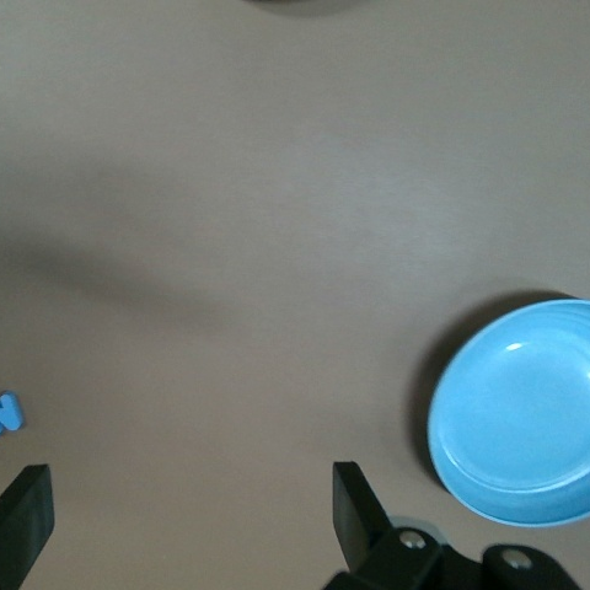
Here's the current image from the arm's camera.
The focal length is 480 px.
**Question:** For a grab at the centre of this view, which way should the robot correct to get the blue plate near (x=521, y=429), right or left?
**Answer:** Right

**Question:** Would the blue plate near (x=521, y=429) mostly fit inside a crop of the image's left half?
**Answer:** No

